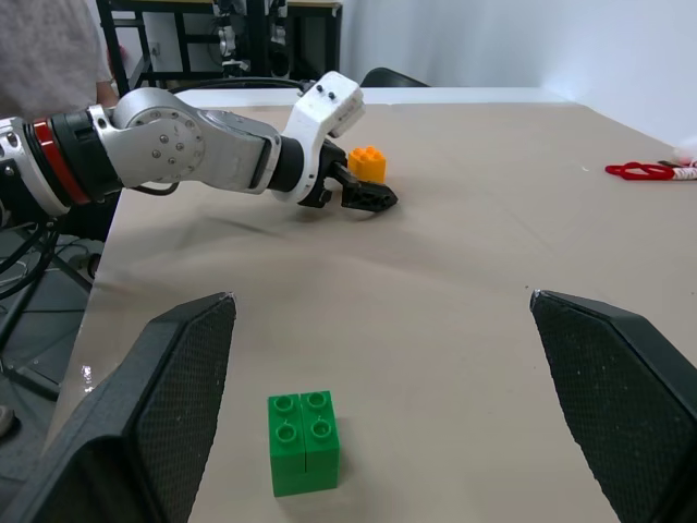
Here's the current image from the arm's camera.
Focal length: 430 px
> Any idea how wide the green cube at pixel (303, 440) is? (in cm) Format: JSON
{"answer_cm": 3.0}
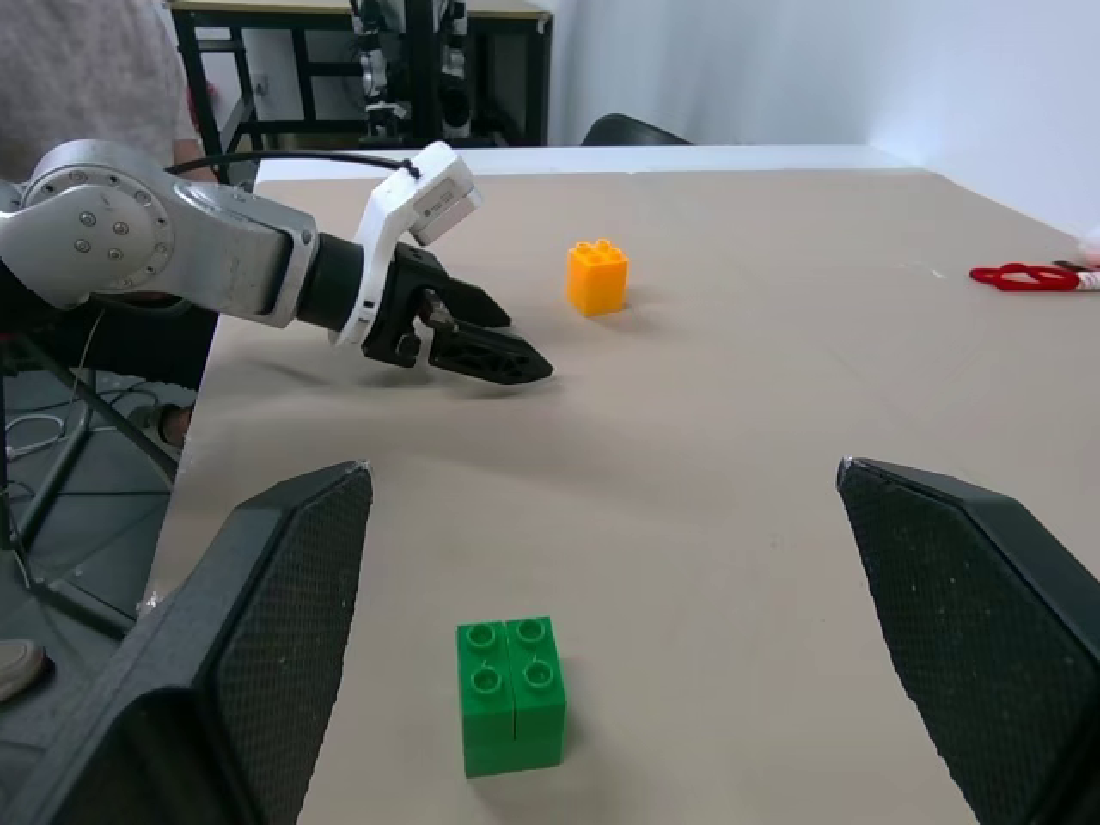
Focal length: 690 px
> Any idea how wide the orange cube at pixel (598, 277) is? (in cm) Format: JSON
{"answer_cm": 4.3}
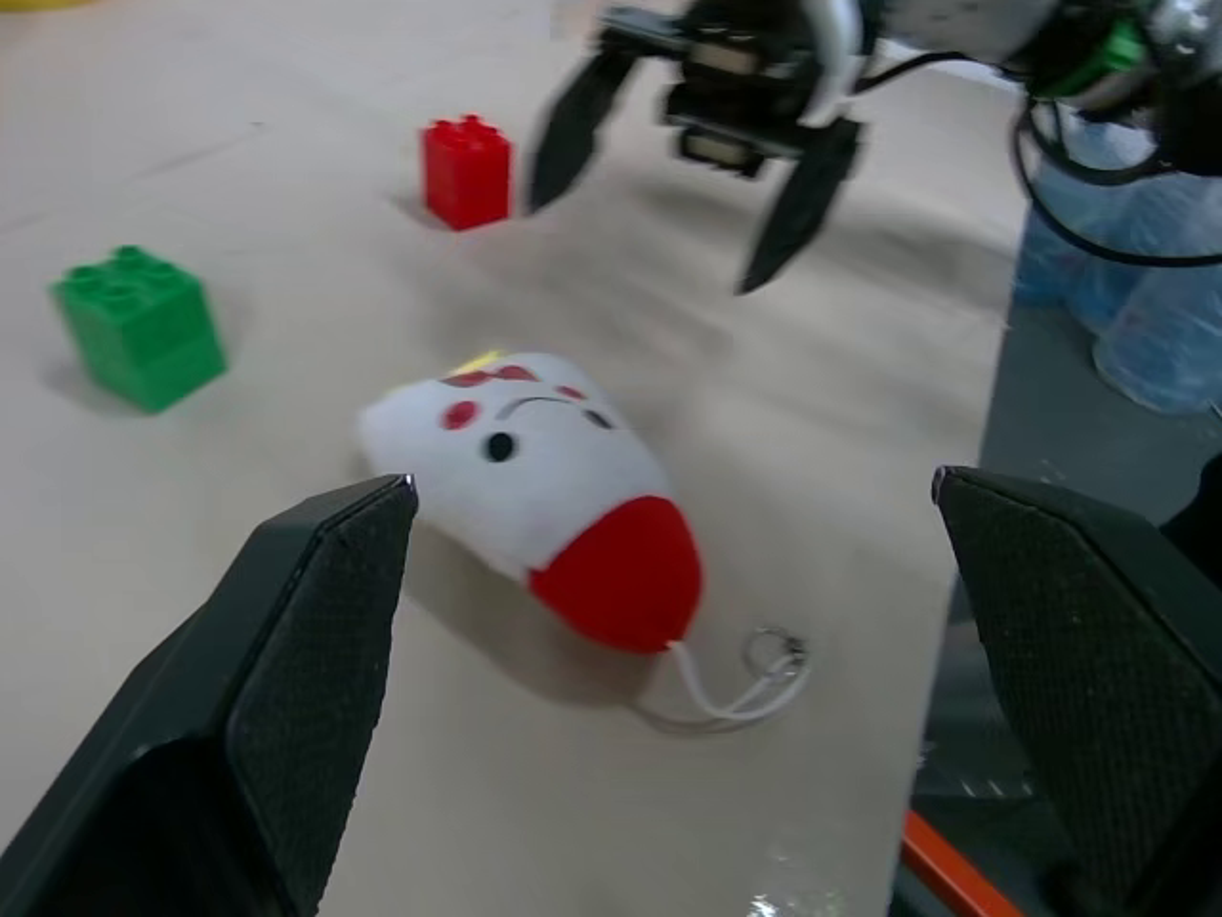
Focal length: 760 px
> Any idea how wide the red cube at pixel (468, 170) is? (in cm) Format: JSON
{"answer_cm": 4.1}
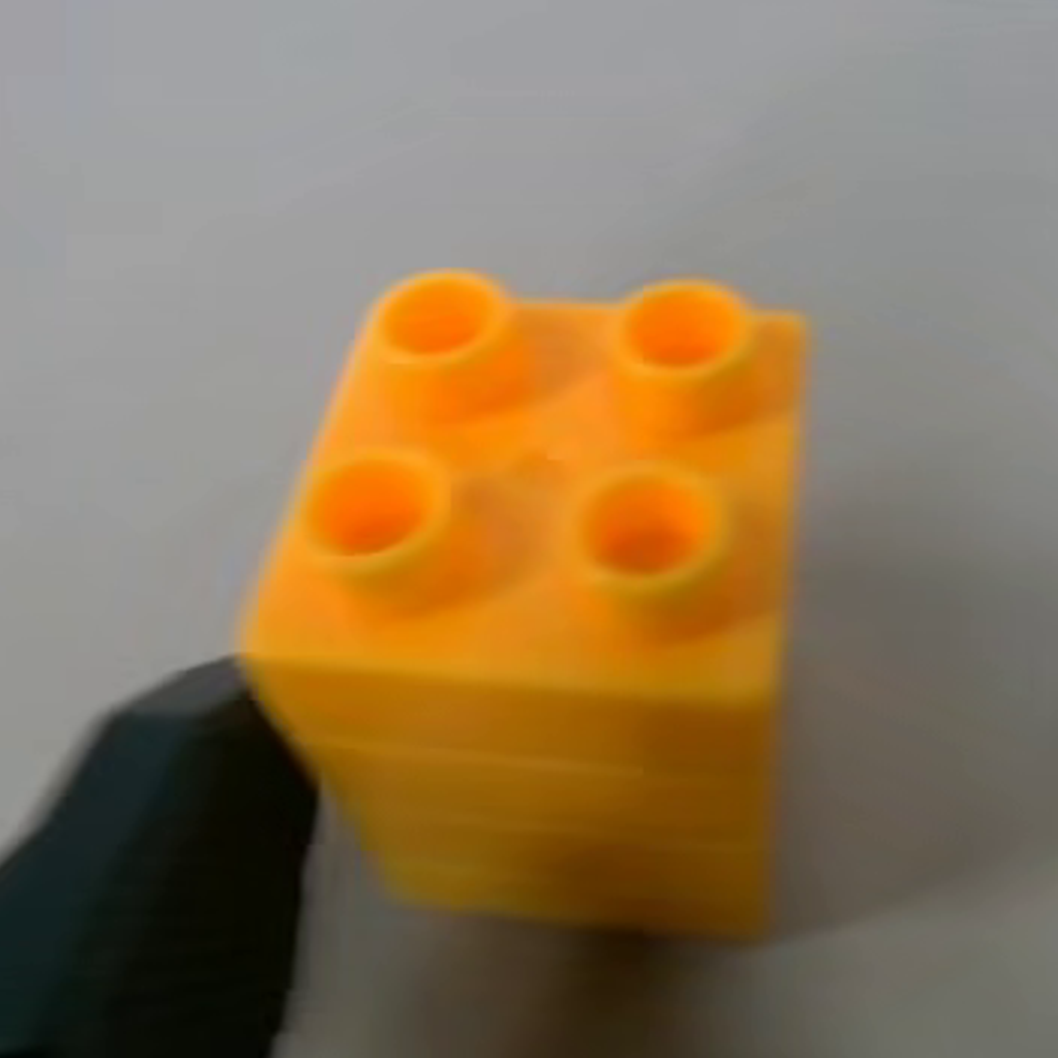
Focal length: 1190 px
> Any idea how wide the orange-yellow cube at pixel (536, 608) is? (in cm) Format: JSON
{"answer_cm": 3.1}
